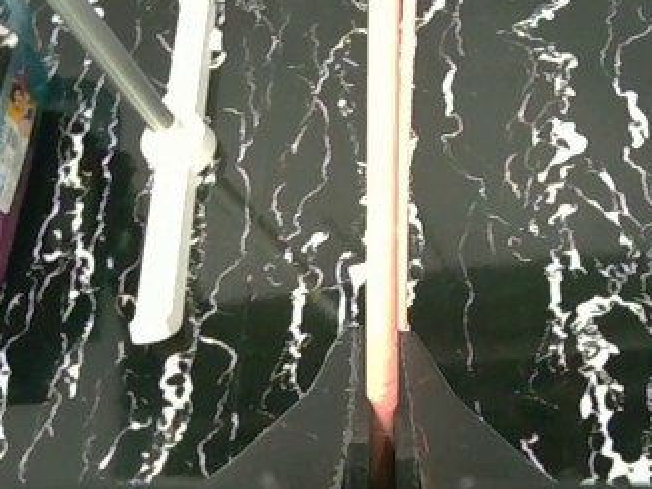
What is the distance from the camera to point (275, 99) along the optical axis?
706 mm

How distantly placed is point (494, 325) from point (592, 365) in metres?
0.072

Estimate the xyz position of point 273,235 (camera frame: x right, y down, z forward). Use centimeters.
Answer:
(-4.1, -0.7, 63.7)

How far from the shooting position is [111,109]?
76.9 centimetres

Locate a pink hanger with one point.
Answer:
(394, 57)

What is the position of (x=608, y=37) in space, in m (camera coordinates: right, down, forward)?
(0.228, -0.168, 0.617)

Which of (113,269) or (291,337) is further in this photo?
(113,269)

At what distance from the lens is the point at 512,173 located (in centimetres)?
58.9

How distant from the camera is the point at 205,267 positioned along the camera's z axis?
25.33 inches

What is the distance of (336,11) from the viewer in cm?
73.2

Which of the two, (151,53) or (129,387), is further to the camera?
(151,53)

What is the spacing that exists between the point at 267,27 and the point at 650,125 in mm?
368

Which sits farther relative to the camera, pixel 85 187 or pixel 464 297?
pixel 85 187

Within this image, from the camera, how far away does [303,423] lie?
0.314 ft

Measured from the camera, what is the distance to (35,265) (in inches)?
27.80

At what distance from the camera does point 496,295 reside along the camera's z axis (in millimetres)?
548

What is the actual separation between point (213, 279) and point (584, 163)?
0.302 meters

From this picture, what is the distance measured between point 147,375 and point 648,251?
1.252ft
